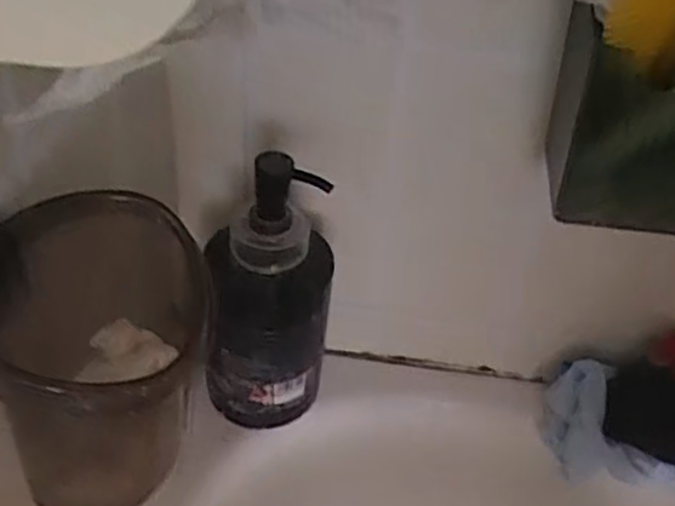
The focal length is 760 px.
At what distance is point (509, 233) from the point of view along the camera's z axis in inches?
19.38

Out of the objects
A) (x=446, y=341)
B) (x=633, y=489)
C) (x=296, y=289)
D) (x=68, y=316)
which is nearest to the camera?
(x=68, y=316)

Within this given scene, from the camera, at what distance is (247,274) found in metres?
0.439

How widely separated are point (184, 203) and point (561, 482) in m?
0.319

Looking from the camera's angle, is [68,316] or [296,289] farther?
[296,289]

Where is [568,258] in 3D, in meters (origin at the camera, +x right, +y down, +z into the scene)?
(0.152, 0.004, 0.490)

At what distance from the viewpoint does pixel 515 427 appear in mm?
525

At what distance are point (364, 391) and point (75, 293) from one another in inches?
10.62

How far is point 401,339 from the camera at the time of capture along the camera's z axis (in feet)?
1.847

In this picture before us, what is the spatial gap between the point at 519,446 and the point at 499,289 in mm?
110

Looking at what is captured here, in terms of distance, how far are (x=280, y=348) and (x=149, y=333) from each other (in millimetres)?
136

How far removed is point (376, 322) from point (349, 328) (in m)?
0.021

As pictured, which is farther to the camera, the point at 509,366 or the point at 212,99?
the point at 509,366

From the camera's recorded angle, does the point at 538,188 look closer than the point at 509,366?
Yes

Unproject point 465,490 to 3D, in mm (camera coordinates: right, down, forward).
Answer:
(89, 164, 518)

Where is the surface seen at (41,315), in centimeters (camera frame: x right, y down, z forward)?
(-12.7, 2.7, 33.1)

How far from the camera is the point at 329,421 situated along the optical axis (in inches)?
20.87

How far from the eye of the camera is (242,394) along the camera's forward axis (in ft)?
1.592

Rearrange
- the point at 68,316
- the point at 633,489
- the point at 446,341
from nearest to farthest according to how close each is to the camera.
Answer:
the point at 68,316 < the point at 633,489 < the point at 446,341

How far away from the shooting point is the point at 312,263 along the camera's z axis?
17.86 inches

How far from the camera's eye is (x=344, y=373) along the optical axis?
1.835 ft

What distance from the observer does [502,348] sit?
0.553 meters

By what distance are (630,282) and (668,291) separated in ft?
0.080
